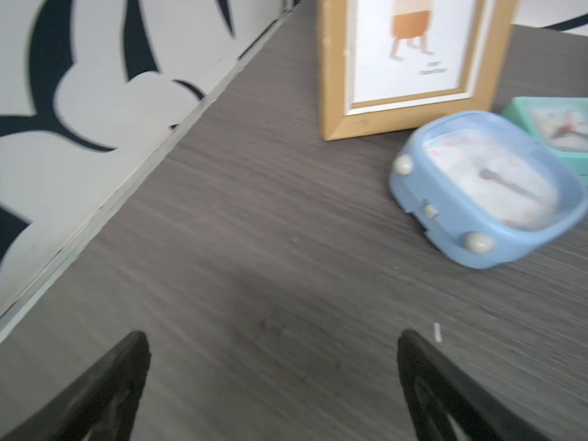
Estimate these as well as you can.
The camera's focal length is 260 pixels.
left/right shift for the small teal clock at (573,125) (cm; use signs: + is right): 22.8
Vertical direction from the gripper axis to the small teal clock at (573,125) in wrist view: up
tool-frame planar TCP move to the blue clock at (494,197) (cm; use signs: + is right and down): 13.6, -2.0
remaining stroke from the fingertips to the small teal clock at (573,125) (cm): 13.0
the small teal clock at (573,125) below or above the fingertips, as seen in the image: above
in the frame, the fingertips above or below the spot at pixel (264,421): above
